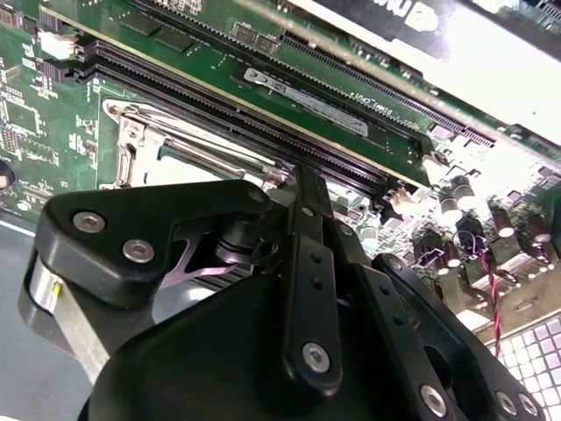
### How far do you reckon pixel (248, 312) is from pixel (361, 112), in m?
They're about 0.091 meters apart.

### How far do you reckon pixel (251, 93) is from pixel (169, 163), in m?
They're about 0.071 meters apart.

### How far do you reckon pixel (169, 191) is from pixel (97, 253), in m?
They're about 0.031 meters apart.

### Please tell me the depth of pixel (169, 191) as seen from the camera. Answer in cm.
About 9.5 centimeters.

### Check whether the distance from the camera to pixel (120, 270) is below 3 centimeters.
no

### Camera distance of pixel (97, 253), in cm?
The camera is 6.8 centimeters from pixel (97, 253).

